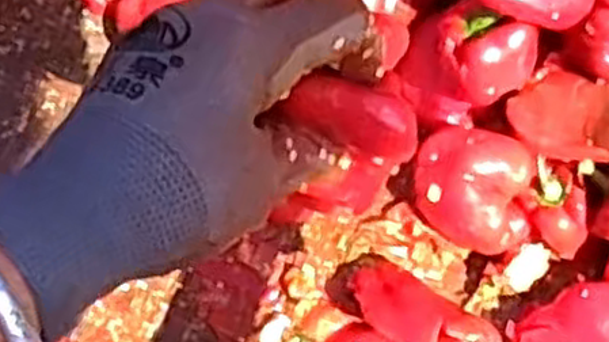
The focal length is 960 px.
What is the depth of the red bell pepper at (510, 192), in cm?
74.2
